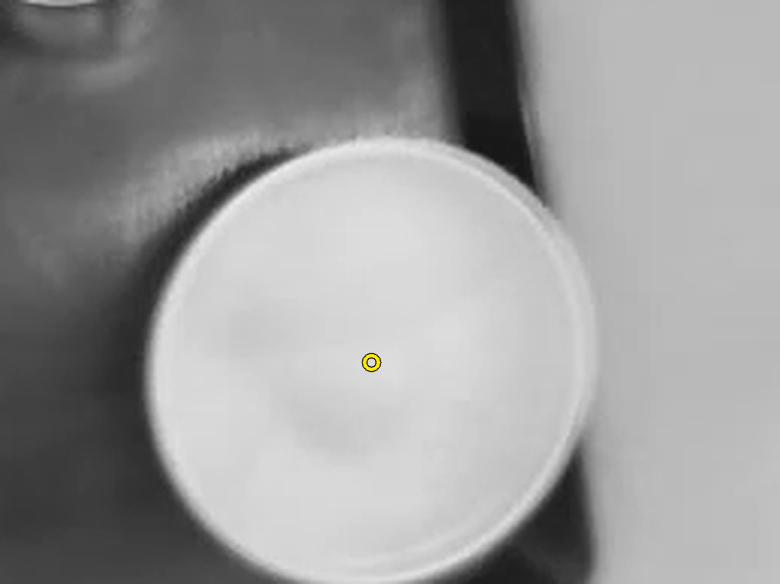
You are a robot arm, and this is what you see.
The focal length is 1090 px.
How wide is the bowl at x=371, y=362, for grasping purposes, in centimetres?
roughly 11.8 centimeters
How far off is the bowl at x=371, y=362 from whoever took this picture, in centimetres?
roughly 31.1 centimeters
